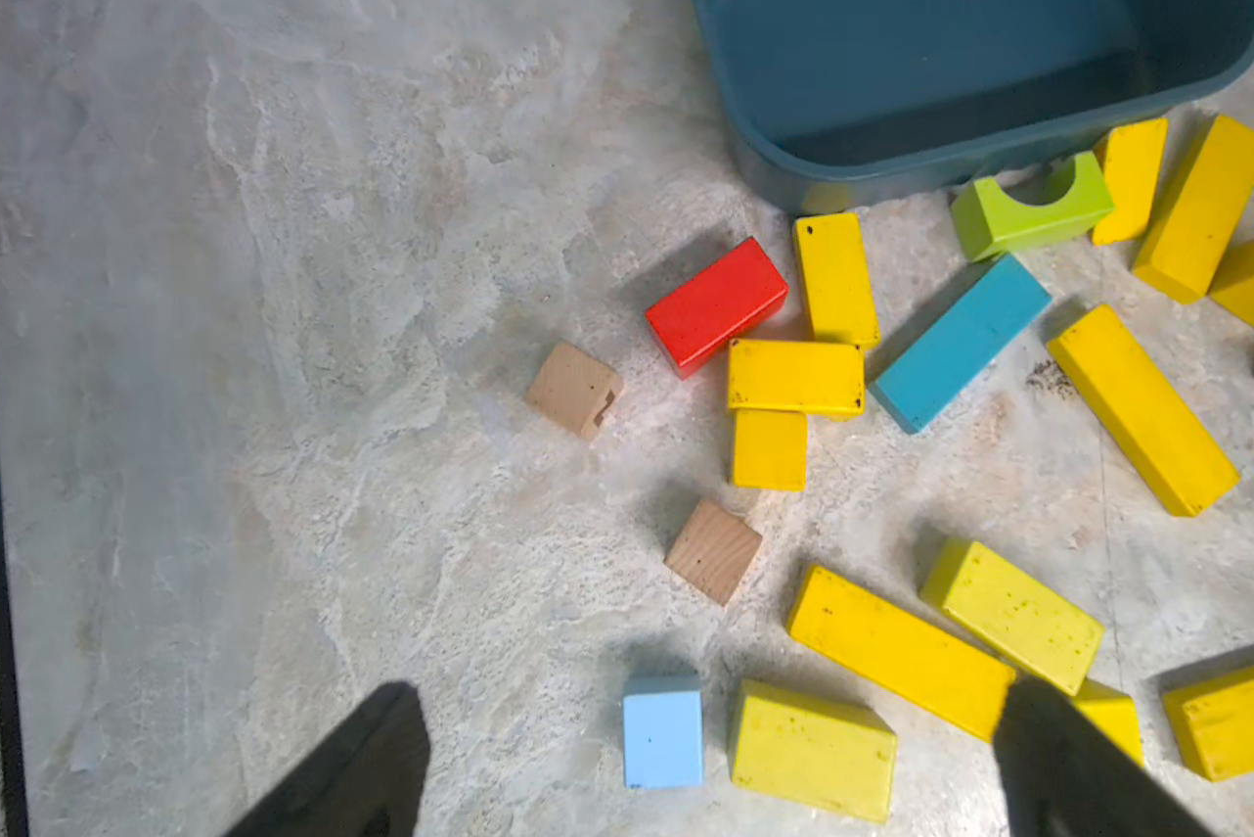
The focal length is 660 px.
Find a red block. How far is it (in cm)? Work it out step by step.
Position in the image: (732, 298)
Opposite edges: (662, 347), (774, 266)
Size in the image = √((774 - 662)² + (347 - 266)²) = 138 px
Real size ≈ 5.8 cm
Distance from the camera = focal length · real size / size in the image = 660 · 5.8 / 138 = 27.7 cm
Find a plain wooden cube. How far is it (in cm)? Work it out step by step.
Position in the image: (575, 391)
Opposite edges: (541, 370), (609, 410)
Size in the image = √((609 - 541)² + (410 - 370)²) = 79 px
Real size ≈ 3.2 cm
Distance from the camera = focal length · real size / size in the image = 660 · 3.2 / 79 = 26.7 cm
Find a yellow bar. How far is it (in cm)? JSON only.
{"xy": [849, 624], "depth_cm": 26.8}
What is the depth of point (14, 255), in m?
0.31
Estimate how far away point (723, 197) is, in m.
0.32
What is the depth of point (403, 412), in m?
0.30
